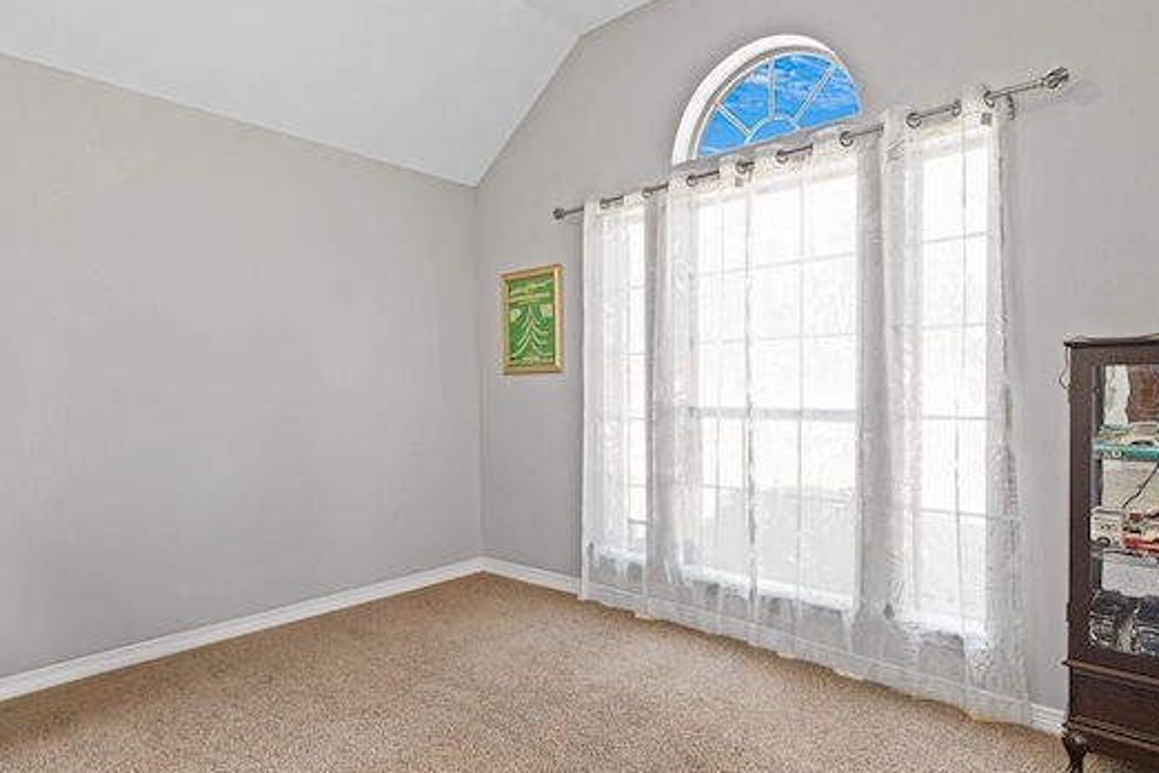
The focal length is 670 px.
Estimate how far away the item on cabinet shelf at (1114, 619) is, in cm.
194.4
